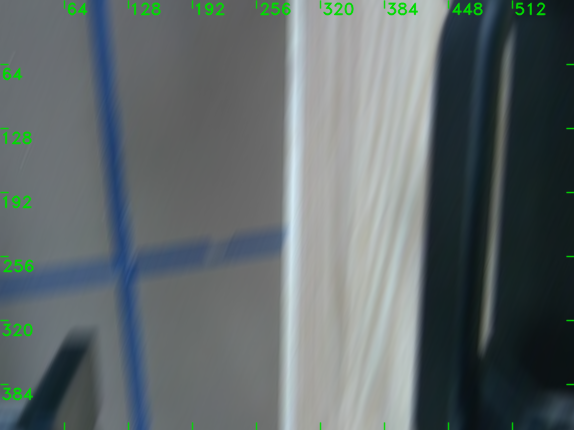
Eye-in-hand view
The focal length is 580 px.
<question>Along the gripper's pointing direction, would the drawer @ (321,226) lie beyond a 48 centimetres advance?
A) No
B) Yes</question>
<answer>A</answer>
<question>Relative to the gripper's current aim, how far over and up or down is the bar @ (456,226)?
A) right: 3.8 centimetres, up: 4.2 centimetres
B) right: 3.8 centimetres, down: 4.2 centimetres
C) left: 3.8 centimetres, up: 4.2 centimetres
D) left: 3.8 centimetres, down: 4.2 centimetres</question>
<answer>A</answer>
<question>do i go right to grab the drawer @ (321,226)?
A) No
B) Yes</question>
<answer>B</answer>
